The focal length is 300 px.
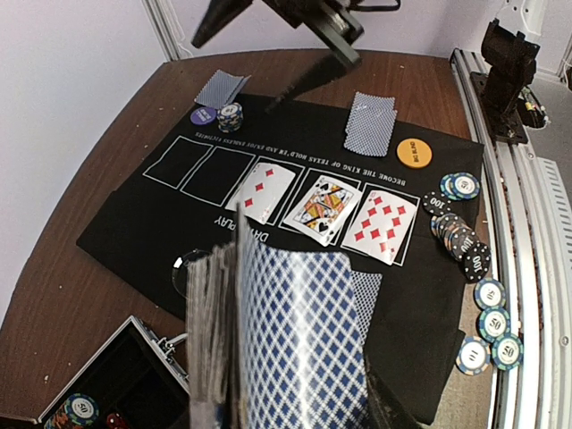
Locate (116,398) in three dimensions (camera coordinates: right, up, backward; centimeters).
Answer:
(-19.1, -18.8, -24.7)

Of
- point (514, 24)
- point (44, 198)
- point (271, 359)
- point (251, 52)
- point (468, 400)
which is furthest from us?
point (251, 52)

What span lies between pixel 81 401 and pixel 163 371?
0.128 metres

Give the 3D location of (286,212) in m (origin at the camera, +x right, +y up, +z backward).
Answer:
(-0.010, 0.013, -0.359)

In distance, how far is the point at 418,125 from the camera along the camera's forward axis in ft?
1.304

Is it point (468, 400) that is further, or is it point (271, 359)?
point (468, 400)

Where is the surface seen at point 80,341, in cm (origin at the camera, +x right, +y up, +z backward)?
(-27.7, -15.4, -30.1)

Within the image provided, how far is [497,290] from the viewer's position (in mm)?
269

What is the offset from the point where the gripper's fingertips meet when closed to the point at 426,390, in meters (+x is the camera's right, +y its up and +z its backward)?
(0.117, -0.097, -0.129)

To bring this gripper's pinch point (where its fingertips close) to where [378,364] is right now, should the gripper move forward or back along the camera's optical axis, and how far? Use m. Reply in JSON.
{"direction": "forward", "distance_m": 0.155}

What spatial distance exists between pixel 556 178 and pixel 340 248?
355 mm

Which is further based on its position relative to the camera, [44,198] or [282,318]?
[44,198]

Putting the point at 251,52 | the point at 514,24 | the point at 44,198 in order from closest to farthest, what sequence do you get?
the point at 514,24
the point at 44,198
the point at 251,52

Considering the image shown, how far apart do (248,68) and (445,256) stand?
52.3 centimetres

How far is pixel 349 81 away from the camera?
0.497m

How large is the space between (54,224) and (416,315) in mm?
579

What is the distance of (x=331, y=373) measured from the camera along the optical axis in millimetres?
73

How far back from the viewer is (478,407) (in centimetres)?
21.4

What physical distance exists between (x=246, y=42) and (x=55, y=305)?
688 millimetres

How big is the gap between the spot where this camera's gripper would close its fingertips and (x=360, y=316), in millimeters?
199

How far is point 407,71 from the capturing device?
1.646ft

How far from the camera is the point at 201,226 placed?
362mm

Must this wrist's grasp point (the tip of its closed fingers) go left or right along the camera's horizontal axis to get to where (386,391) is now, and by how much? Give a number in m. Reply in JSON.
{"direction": "right", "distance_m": 0.024}

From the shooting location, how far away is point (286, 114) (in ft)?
1.487

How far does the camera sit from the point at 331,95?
0.480 m

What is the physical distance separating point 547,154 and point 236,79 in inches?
21.92

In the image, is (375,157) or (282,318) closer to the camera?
(282,318)
